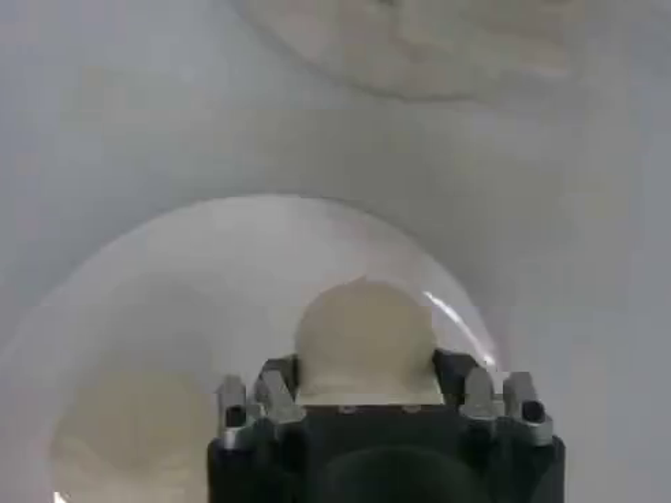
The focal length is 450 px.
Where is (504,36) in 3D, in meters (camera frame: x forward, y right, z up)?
(0.341, 0.131, 0.166)

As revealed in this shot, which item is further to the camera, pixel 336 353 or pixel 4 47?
pixel 4 47

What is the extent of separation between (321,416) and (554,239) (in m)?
0.28

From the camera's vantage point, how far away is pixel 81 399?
9.65 inches

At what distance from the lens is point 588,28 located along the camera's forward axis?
1.206 feet

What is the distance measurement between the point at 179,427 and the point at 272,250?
0.12 meters

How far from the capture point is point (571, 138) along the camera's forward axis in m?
0.35

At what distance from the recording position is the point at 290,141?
296 millimetres

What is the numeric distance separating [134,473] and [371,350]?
0.561ft

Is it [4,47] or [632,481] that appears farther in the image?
[632,481]

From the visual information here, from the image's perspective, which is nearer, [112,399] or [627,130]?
[112,399]

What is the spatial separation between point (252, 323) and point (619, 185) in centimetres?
31.3

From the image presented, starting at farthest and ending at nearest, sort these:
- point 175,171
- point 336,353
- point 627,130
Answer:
1. point 627,130
2. point 175,171
3. point 336,353

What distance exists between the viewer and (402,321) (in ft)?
0.61

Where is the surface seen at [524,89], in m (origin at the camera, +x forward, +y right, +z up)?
(0.345, 0.148, 0.127)

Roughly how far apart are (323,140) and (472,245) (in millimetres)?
130

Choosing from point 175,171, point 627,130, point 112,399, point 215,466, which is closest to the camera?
point 215,466

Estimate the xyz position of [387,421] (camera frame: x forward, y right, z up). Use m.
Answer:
(0.127, 0.015, -0.049)

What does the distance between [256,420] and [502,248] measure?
25.2 centimetres

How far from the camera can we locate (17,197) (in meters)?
0.26

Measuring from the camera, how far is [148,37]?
28.2 cm

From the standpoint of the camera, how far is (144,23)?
0.28m

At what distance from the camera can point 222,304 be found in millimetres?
267
